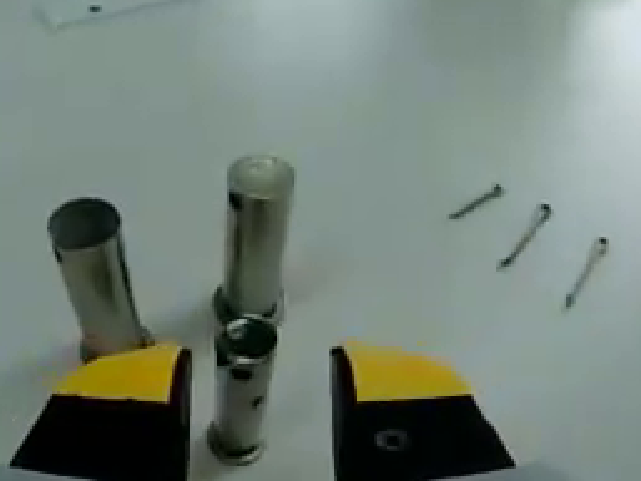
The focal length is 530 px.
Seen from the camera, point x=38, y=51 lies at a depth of 29.8 cm.
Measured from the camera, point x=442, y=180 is 26.1 cm away.
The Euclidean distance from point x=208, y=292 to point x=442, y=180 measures 13.1 cm.
